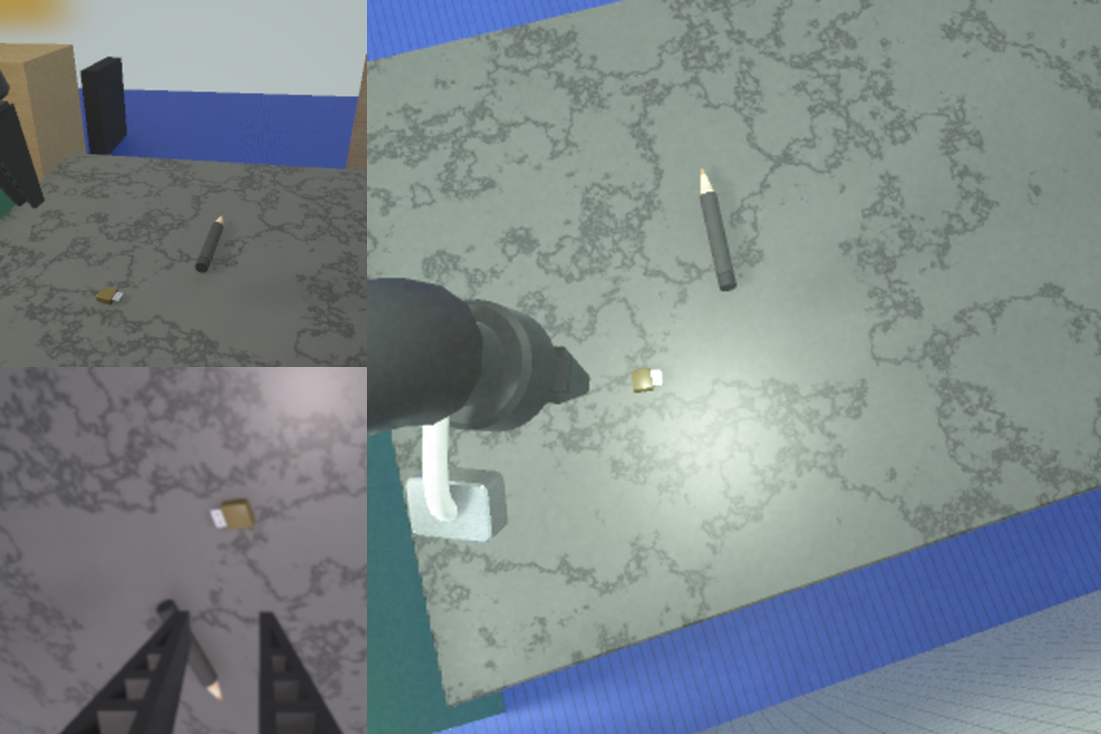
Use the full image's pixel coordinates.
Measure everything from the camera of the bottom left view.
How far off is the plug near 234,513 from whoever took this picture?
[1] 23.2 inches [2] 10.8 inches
2
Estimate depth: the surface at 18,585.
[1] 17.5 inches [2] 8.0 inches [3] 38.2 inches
1
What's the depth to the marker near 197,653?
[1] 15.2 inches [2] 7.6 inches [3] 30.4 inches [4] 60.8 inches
1
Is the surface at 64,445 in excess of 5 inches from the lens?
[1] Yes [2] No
1
